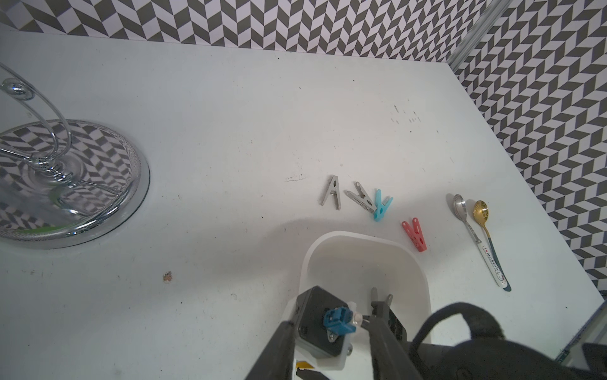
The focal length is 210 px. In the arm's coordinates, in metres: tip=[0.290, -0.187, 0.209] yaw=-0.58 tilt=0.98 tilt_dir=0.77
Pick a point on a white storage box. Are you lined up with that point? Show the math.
White storage box: at (348, 237)
Going straight down, the gripper lands at: (298, 323)
Offset right in the picture ≈ 0.081 m
Offset up in the picture ≈ 0.091 m
Picture right, in the arm's axes = (cos(yaw), sin(yaw)) = (cos(-0.58), sin(-0.58)) = (0.836, -0.548)
Picture up, in the arm's axes = (-sin(yaw), cos(yaw)) = (0.548, 0.836)
Move = offset right · picture right + offset up · picture up = 0.081 · (0.836, -0.548) + 0.091 · (0.548, 0.836) = (0.118, 0.032) m
New position = tip + move = (0.290, -0.187) + (0.118, 0.032) = (0.408, -0.155) m
Length of the move = √(0.118² + 0.032²) = 0.122 m
Lined up (within 0.02 m)? 0.122 ≥ 0.02, so no
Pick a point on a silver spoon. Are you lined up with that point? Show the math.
Silver spoon: at (462, 213)
Going straight down, the gripper lands at: (298, 323)
Offset right in the picture ≈ 0.356 m
Offset up in the picture ≈ 0.181 m
Picture right, in the arm's axes = (cos(yaw), sin(yaw)) = (cos(-0.58), sin(-0.58)) = (0.836, -0.548)
Picture up, in the arm's axes = (-sin(yaw), cos(yaw)) = (0.548, 0.836)
Move = offset right · picture right + offset up · picture up = 0.356 · (0.836, -0.548) + 0.181 · (0.548, 0.836) = (0.397, -0.044) m
New position = tip + move = (0.290, -0.187) + (0.397, -0.044) = (0.687, -0.231) m
Length of the move = √(0.397² + (-0.044)²) = 0.399 m
Lined up (within 0.02 m)? 0.399 ≥ 0.02, so no
